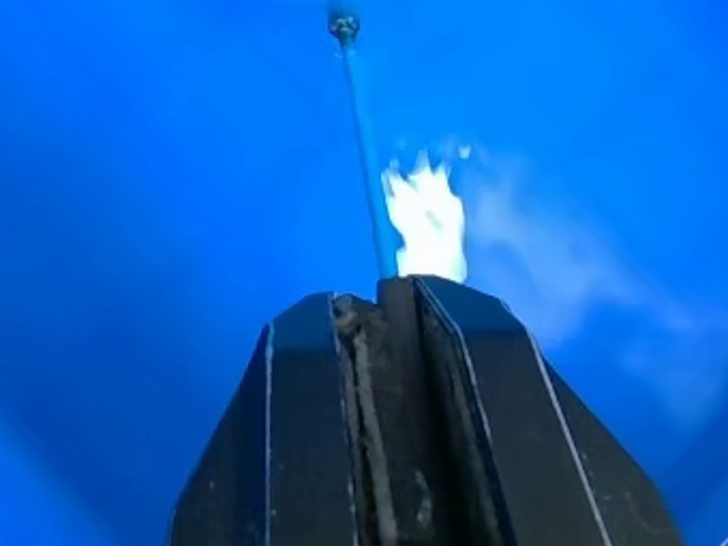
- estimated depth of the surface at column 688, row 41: 16.8 centimetres.
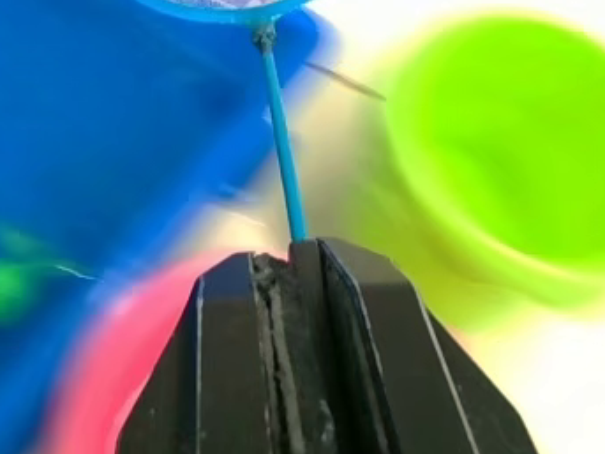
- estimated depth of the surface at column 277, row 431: 6.1 centimetres.
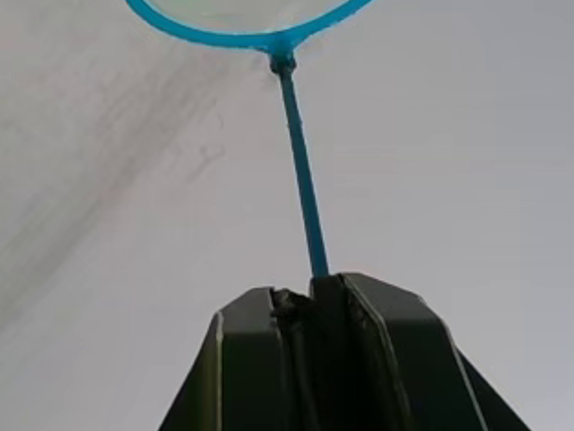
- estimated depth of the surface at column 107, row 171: 74.0 centimetres.
